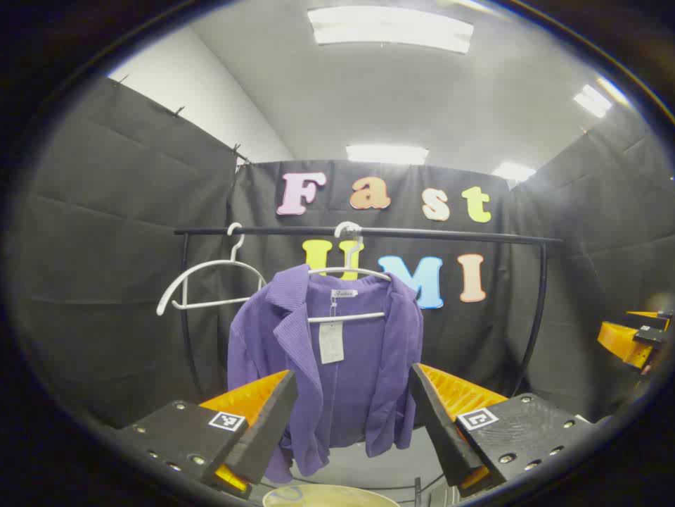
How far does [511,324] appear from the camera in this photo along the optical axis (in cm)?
81.9

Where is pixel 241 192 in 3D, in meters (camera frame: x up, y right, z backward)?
(0.463, -0.647, -1.362)

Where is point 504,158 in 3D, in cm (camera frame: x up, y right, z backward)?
(166.6, 252.8, -242.8)

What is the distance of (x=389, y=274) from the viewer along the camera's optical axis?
0.454 meters

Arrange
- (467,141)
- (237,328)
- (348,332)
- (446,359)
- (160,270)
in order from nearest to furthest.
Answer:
(237,328) < (348,332) < (160,270) < (446,359) < (467,141)

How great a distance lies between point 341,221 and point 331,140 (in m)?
2.172

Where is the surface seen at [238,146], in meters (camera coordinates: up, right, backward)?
(0.946, -0.783, -1.455)

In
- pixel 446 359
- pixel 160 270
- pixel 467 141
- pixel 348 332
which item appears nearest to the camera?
pixel 348 332

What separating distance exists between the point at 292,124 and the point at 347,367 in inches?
119.20

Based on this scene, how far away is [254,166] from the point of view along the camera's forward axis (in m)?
1.404

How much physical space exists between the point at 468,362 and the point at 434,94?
2829mm

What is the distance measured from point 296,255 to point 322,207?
0.376 m

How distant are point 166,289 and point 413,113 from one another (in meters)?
2.997

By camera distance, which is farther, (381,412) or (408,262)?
(408,262)

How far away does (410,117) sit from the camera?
2174 mm

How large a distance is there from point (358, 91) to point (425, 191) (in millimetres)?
1707

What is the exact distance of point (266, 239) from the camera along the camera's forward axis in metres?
1.291

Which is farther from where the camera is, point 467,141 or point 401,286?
point 467,141

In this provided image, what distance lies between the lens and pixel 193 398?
765 millimetres

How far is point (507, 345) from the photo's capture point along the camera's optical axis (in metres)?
0.823

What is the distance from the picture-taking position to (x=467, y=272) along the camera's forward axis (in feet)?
3.546

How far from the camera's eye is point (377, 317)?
17.28 inches
